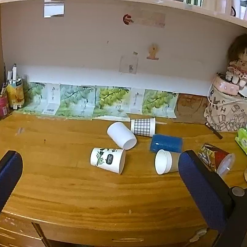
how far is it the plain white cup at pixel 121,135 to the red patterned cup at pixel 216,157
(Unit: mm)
310 mm
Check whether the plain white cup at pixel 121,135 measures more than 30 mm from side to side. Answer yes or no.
yes
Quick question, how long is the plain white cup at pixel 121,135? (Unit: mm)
104 mm
